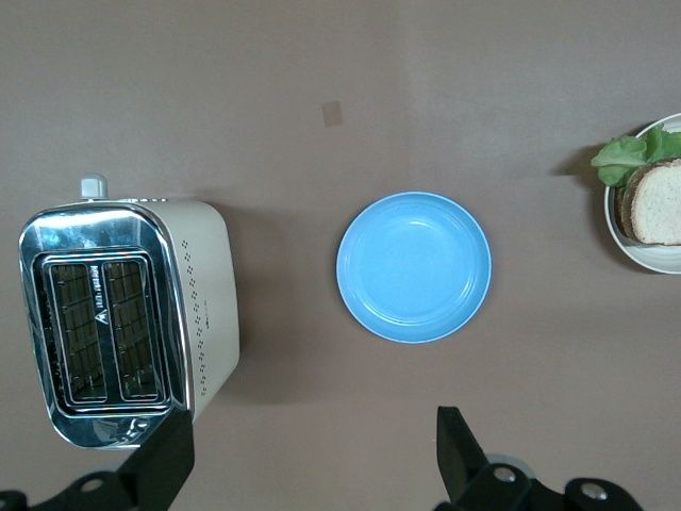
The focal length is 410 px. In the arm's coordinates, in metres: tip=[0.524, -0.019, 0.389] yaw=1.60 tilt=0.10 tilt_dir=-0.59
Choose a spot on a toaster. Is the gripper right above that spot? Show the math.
Toaster: pixel (129, 277)
Where the gripper would land: (353, 257)
Error right in the picture ≈ -0.216 m
Error up in the picture ≈ 0.007 m (measured in the arm's xy plane; from this camera angle, the point appears below the landing spot)
Picture right, in the arm's axes = (cos(yaw), sin(yaw)) = (cos(1.60), sin(1.60)) = (-0.029, 1.000)
Picture up, in the arm's axes = (-sin(yaw), cos(yaw)) = (-1.000, -0.029)
Move = error right × picture right + error up × picture up = -0.216 × (-0.029, 1.000) + 0.007 × (-1.000, -0.029) = (-0.001, -0.216) m
New position = tip + move = (0.524, -0.019) + (-0.001, -0.216) = (0.523, -0.235) m
Distance to move = √((-0.001)² + (-0.216)²) = 0.216 m
Lined up (within 0.02 m)? 0.216 ≥ 0.02, so no
